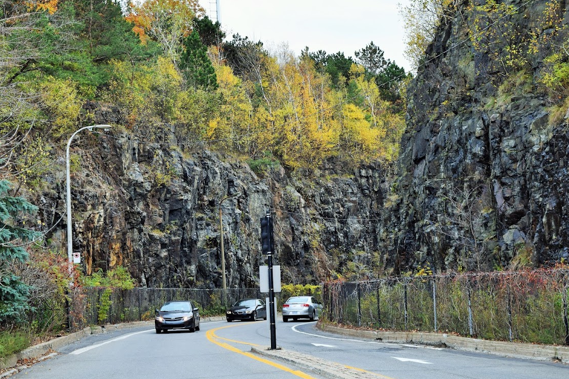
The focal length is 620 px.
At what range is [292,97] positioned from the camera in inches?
2798

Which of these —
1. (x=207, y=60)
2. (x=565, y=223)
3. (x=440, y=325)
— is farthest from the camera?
(x=207, y=60)

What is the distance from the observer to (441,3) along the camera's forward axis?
1626 inches

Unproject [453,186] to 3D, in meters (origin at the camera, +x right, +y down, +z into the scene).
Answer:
(9.73, -0.19, 35.58)

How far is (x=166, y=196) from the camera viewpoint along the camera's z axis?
4702cm

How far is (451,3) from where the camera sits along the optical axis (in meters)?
40.2

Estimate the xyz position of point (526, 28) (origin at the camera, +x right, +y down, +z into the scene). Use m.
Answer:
(12.97, -8.64, 33.11)

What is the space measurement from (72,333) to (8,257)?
8005 mm

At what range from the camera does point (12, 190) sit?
31.6 meters

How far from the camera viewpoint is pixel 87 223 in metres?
37.5

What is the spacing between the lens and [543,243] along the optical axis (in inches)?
1028

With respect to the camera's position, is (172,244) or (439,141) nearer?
(439,141)

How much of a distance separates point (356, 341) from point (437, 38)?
1077 inches

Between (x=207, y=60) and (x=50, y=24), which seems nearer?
(x=50, y=24)

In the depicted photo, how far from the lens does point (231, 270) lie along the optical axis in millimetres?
52838

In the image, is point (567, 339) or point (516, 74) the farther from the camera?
point (516, 74)

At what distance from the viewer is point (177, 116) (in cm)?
5451

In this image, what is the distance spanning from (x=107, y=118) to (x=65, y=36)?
33.5 ft

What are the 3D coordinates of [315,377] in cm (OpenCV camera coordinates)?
(54, 326, 1071)

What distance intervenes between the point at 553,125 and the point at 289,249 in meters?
39.6

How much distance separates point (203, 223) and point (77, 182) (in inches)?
568

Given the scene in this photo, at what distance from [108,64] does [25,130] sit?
44.3 feet

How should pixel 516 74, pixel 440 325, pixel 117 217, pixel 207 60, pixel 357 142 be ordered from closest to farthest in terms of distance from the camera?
pixel 440 325 → pixel 516 74 → pixel 117 217 → pixel 207 60 → pixel 357 142
